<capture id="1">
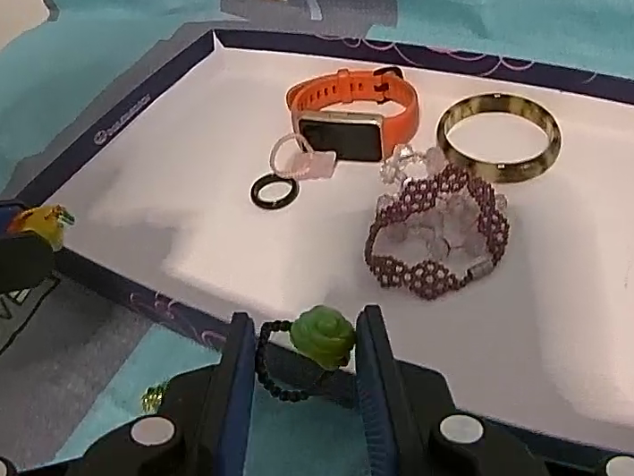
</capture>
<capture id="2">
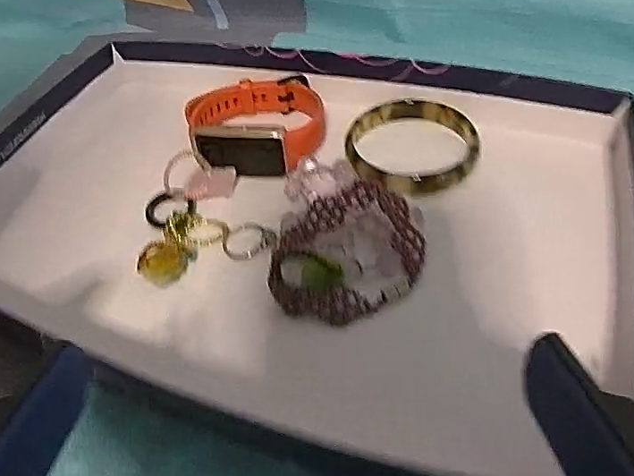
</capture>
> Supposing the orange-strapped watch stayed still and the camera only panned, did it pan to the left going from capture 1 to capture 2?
no
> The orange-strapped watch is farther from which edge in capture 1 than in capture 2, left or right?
left
